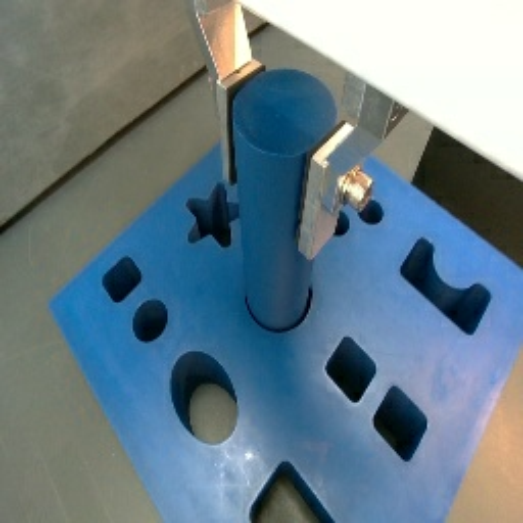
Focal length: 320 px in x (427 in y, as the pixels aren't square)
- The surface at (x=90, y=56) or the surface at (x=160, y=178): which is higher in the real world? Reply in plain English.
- It's the surface at (x=90, y=56).
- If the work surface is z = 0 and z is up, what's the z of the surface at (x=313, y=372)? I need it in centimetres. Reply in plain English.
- Its height is 5 centimeters.
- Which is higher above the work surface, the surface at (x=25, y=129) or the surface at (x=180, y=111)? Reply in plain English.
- It's the surface at (x=25, y=129).
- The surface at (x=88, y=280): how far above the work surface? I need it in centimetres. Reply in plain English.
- It's 5 centimeters up.
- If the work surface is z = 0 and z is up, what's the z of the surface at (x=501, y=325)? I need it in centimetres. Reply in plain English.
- It's 5 centimeters up.
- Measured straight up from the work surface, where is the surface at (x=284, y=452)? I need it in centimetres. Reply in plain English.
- Its height is 5 centimeters.
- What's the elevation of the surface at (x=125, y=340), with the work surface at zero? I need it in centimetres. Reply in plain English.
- Its height is 5 centimeters.
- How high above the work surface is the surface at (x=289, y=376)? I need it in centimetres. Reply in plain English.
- Its height is 5 centimeters.
